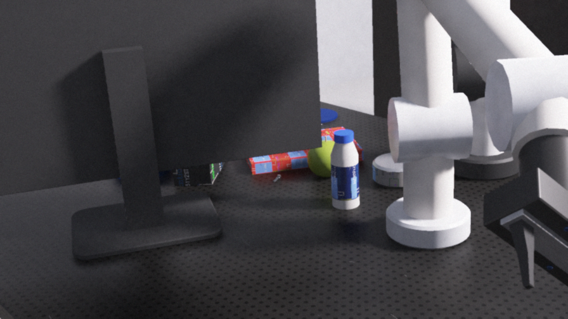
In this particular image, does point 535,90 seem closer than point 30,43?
Yes

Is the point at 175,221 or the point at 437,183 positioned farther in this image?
the point at 175,221

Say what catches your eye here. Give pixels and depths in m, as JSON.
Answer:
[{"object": "bottle", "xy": [344, 171], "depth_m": 1.160}, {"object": "monitor", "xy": [151, 104], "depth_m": 1.105}]

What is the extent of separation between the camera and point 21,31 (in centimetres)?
102.5

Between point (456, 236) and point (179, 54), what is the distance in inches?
18.38

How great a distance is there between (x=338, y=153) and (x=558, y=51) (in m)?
0.649

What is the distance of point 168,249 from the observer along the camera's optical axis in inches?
42.99

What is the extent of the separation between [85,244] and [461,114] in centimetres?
56.1

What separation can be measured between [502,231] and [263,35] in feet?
1.924

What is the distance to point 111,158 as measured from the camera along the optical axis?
1.116 meters

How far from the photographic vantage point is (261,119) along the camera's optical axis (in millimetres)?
1159

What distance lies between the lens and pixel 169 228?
1.132m

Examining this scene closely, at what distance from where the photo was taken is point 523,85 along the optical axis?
704 mm

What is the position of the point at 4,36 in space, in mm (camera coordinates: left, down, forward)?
(376, -166, 1022)

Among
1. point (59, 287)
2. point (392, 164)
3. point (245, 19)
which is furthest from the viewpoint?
point (392, 164)

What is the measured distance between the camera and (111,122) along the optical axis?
1.099m

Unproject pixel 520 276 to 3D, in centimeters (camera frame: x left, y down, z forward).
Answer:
(-29.9, 14.9, 96.1)

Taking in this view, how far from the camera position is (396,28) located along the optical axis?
1863mm
